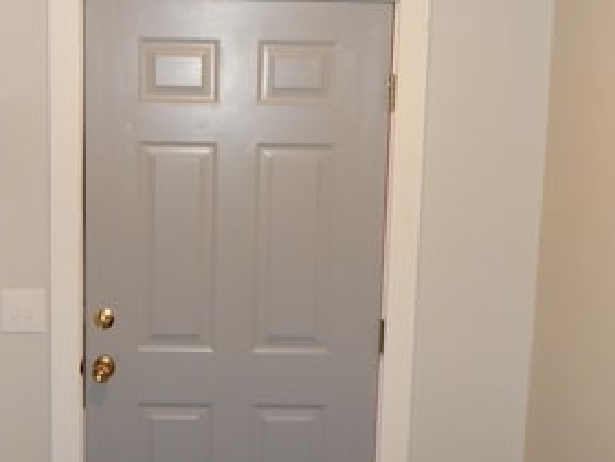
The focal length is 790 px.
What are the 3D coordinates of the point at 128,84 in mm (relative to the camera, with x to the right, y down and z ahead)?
(-509, -414, 2177)

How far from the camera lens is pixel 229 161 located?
2240mm

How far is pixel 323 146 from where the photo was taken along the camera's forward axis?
7.43 feet

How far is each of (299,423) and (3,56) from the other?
1378mm

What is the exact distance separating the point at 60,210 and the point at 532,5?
4.76 feet

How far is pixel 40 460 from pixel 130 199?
829mm

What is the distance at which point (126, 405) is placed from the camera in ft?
7.64

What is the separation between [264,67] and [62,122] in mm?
590

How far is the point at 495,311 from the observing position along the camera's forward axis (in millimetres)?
2387

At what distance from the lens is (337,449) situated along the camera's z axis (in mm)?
2417

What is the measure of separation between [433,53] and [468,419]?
107 centimetres

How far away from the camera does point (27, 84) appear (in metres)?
2.14

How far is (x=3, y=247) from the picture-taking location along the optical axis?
7.19 feet

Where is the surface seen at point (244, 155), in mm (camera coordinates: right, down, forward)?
(-183, -218, 2242)

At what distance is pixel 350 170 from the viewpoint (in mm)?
2283

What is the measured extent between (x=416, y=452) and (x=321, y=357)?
0.40 metres

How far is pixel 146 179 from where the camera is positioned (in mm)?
2228

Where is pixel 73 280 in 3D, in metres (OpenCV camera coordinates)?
(-0.68, 0.14, 2.22)
